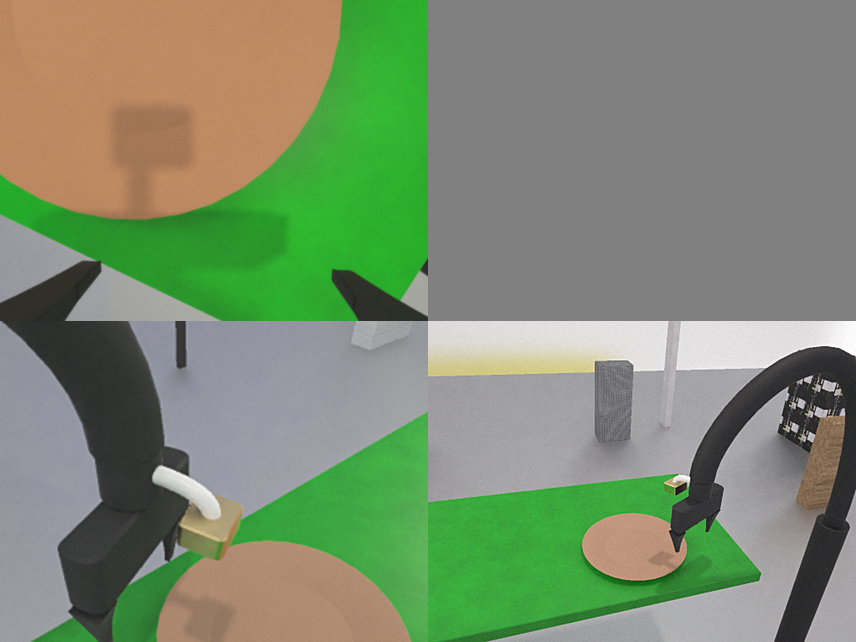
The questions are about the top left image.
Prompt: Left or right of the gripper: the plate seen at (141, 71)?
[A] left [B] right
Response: A

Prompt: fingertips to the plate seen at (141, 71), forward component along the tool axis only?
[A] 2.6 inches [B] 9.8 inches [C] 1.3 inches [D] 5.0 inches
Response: A

